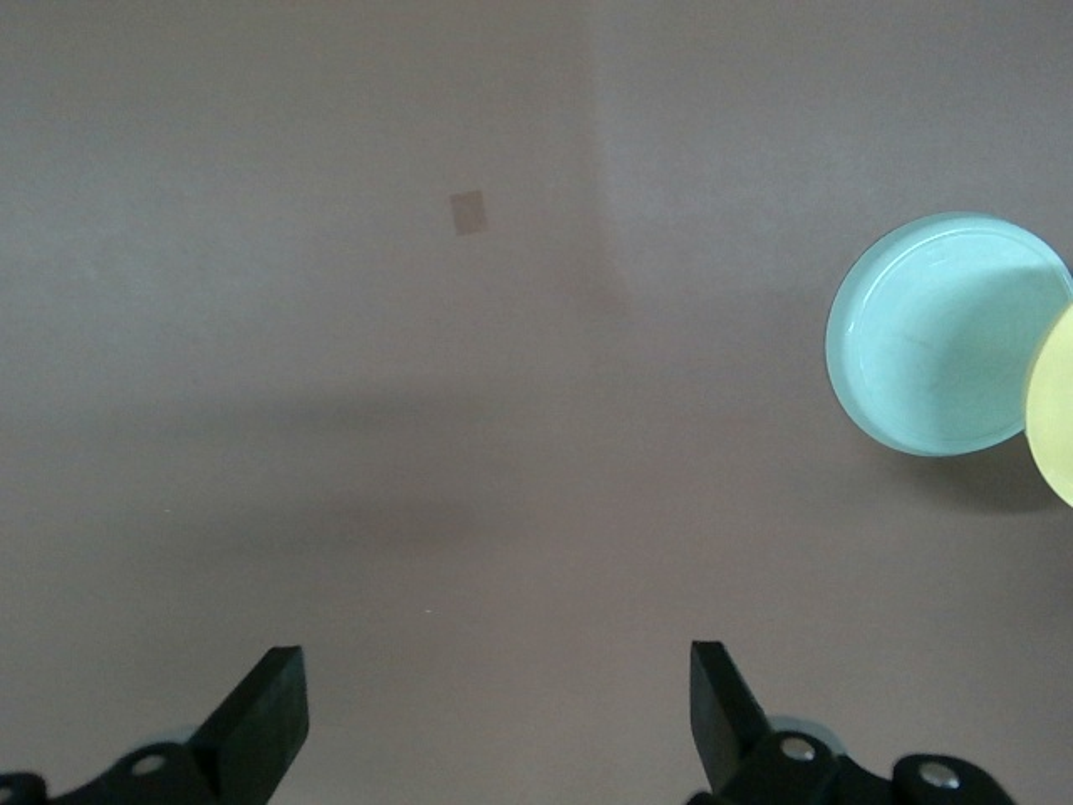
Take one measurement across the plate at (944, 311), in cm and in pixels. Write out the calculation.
True size ≈ 17.3 cm
Opposite edges: (896, 449), (985, 215)
Size in pixels = √((985 − 896)² + (449 − 215)²) = 250 px
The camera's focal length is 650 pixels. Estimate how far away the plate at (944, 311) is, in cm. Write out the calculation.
Depth = focal length × true size ÷ size in pixels = 650 × 17.3 ÷ 250 = 45.0 cm
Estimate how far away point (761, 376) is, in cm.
48.9
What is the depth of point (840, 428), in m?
0.49
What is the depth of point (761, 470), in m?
0.50
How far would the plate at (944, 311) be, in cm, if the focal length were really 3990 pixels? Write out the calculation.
Depth = focal length × true size ÷ size in pixels = 3990 × 17.3 ÷ 250 = 276.1 cm
